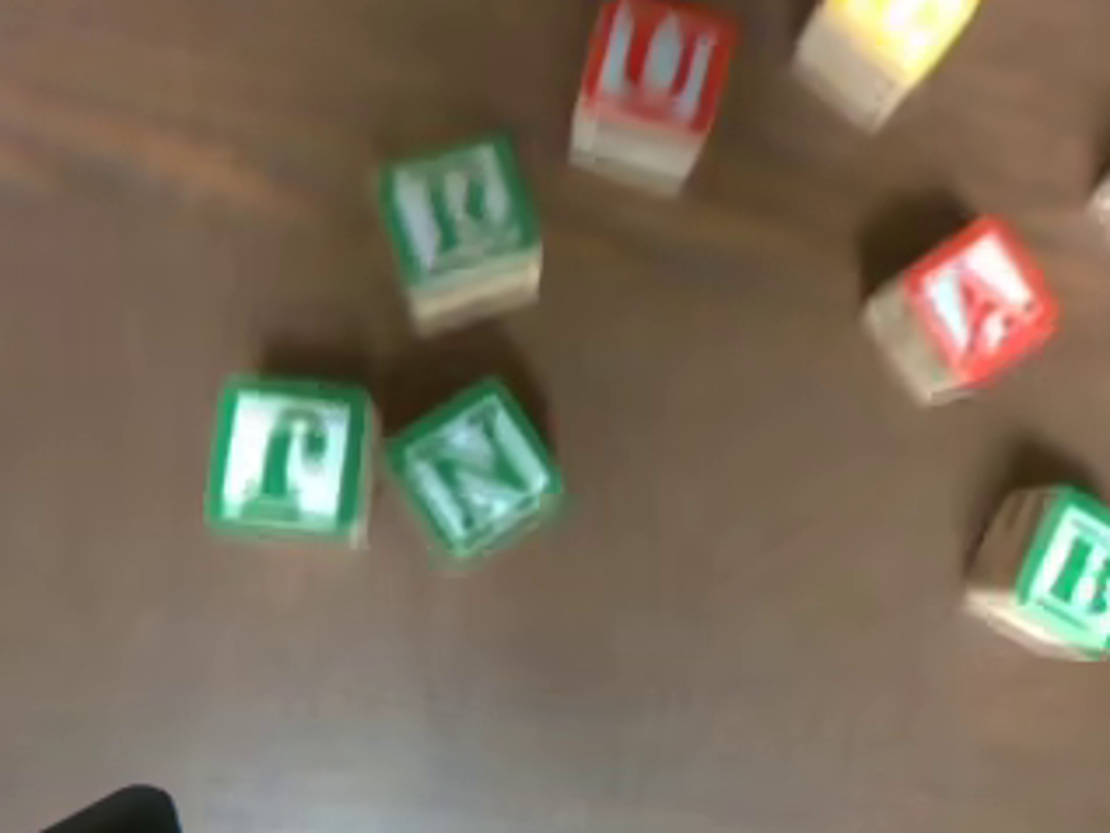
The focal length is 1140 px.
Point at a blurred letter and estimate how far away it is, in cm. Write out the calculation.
Position in the image: (456, 225)
Endpoints: (441, 151), (485, 313)
Apparent size = √((485 − 441)² + (313 − 151)²) = 168 px
True size ≈ 3.9 cm
Depth = focal length × true size / apparent size = 1140 × 3.9 / 168 = 26.5 cm
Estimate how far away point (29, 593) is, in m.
0.249
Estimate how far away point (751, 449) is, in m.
0.284
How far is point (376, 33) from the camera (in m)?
0.275
